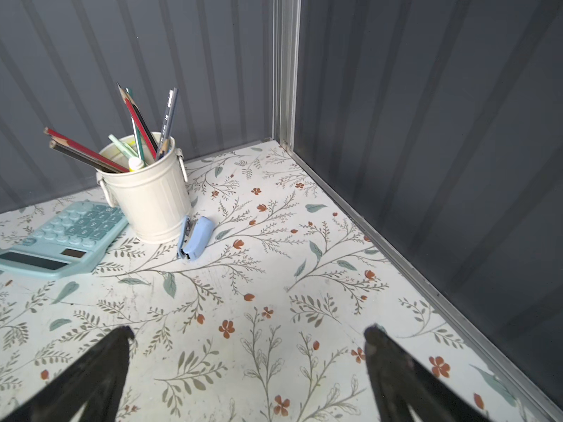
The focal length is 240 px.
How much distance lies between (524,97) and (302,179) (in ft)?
0.865

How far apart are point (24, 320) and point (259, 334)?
27.3 cm

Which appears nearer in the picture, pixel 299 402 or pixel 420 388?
pixel 420 388

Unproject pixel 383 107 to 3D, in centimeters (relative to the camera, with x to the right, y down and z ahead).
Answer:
(12.5, -12.3, 31.9)

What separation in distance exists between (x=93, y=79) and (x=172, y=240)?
0.907 ft

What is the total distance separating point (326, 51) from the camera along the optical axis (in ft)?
1.224

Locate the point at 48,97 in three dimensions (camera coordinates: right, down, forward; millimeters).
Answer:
(-363, -167, 316)

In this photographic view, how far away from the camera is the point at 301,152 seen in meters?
0.537

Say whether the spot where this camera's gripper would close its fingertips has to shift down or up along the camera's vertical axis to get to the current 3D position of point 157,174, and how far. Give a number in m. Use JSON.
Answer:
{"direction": "up", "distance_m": 0.088}

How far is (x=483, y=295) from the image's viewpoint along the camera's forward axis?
0.289 m

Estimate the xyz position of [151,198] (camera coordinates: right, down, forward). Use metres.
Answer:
(-0.159, -0.014, 0.267)

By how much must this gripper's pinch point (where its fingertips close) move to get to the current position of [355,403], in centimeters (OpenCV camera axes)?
(7.6, 10.3, 12.1)

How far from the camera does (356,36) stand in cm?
31.9

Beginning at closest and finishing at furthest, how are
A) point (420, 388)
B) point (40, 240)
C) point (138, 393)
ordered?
point (420, 388)
point (138, 393)
point (40, 240)

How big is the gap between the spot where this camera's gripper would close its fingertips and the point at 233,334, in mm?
169

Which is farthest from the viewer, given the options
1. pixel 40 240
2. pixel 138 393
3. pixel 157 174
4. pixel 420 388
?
pixel 40 240

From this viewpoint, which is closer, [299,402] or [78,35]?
[299,402]

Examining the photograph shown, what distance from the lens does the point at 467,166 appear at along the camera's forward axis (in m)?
0.261

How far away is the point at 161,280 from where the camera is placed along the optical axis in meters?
0.279

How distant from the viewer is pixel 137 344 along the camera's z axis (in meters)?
0.229

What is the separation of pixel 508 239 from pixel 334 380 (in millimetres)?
201

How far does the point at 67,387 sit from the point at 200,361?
0.193 m

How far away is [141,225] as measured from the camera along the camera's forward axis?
0.954ft

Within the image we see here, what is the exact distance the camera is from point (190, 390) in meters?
0.209

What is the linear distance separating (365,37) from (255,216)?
0.853 ft

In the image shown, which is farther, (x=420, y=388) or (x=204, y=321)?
(x=204, y=321)

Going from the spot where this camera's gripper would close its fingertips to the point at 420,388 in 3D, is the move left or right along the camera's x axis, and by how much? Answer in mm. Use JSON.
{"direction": "right", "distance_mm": 54}
